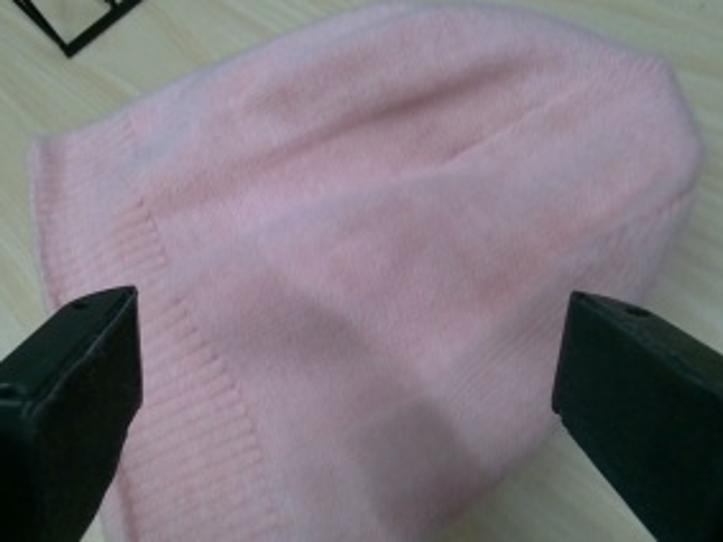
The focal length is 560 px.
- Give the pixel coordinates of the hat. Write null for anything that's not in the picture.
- (366,264)
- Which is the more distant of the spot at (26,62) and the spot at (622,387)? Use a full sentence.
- When the spot at (26,62) and the spot at (622,387) are compared by camera distance, the farther is the spot at (26,62).
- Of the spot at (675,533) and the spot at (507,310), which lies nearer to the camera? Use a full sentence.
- Checking the spot at (675,533) against the spot at (507,310), the one with less depth is the spot at (675,533).
